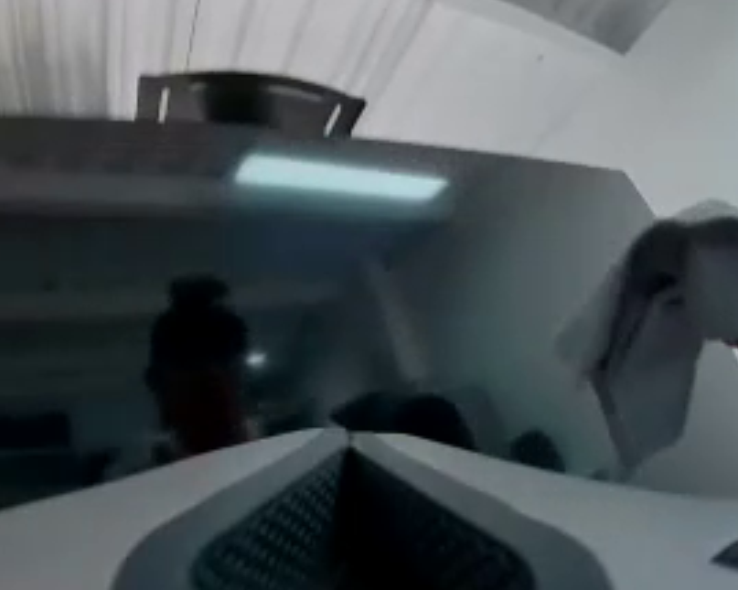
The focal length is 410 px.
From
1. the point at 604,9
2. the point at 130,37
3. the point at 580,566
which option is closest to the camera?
the point at 580,566

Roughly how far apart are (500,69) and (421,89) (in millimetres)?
489

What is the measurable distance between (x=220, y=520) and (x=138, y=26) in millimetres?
1727

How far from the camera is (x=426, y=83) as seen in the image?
1.96 m

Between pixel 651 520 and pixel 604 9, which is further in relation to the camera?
pixel 604 9

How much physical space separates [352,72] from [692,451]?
6.111ft

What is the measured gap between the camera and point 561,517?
0.234 feet

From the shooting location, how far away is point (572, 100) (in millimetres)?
2473

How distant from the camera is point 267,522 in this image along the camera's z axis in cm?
8.1

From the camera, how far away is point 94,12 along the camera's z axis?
1.07m

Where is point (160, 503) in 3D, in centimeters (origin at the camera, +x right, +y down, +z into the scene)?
(-4.1, 4.4, 7.6)

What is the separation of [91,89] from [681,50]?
10.474 ft

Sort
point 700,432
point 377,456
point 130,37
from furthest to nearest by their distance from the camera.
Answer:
point 130,37, point 700,432, point 377,456

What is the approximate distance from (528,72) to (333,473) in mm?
2575

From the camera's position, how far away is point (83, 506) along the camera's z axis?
7.1cm

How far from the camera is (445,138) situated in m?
2.44

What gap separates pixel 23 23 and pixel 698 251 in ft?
6.03

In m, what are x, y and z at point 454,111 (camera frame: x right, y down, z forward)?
(0.512, -1.065, 2.236)

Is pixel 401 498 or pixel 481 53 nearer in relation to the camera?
pixel 401 498

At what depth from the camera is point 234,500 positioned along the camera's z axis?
7.9 cm

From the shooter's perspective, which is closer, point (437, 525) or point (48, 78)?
point (437, 525)

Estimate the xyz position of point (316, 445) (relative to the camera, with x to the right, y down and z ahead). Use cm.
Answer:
(-1.3, 4.0, 10.7)

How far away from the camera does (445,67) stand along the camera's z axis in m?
1.89
